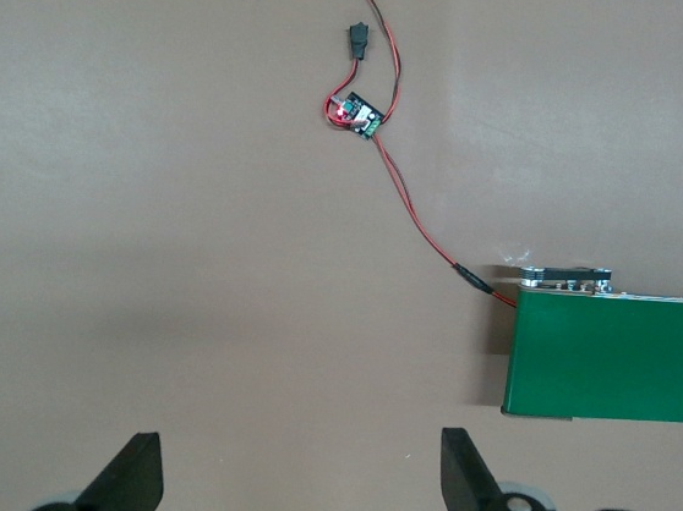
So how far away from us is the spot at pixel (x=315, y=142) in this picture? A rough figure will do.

57 cm

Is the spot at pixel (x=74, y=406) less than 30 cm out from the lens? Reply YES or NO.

NO

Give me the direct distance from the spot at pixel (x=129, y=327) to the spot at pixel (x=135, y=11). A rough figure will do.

38 cm

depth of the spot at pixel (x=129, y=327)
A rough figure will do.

60 cm

